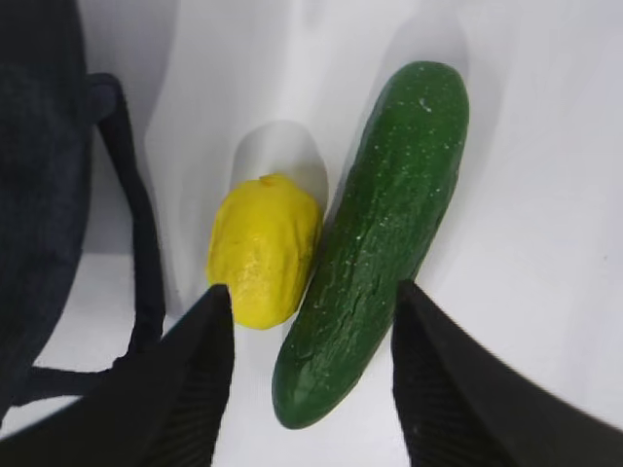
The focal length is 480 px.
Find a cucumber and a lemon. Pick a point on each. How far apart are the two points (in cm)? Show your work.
Cucumber: at (389, 223), depth: about 19.6 cm
Lemon: at (263, 249), depth: about 20.7 cm
Gap across the image: about 5.4 cm
Depth gap = 20.7 - 19.6 = 1.1 cm
Straight-line distance = sqrt(gap across the image^2 + depth gap^2) = sqrt(5.4^2 + 1.1^2) = 5.5 cm
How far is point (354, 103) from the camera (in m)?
0.23
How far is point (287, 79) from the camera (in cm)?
23.3
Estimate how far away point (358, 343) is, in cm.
20.7
